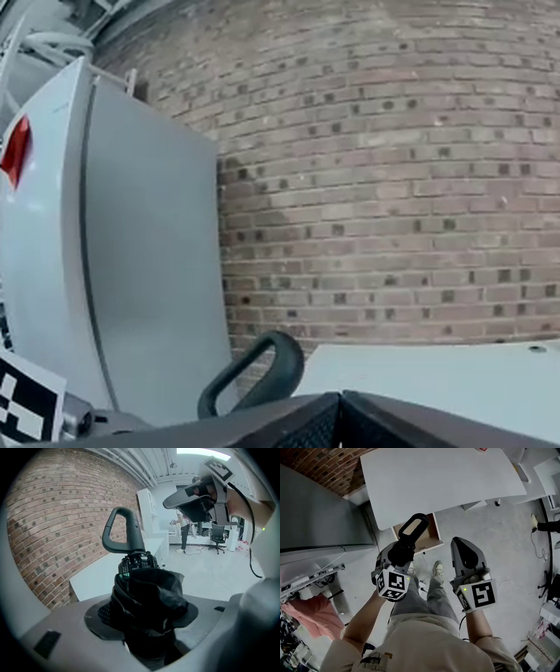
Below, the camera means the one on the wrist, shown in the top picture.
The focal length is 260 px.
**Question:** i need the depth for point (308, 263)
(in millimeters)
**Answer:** About 890 millimeters from the camera.

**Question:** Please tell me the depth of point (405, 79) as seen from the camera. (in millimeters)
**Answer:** Somewhere near 791 millimeters.

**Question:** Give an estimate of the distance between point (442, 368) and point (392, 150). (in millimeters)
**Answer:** Estimated: 697 millimeters.

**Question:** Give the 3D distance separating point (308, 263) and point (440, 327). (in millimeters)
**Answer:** The distance is about 504 millimeters.

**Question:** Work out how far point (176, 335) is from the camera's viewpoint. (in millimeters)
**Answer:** The camera is 700 millimeters from point (176, 335).

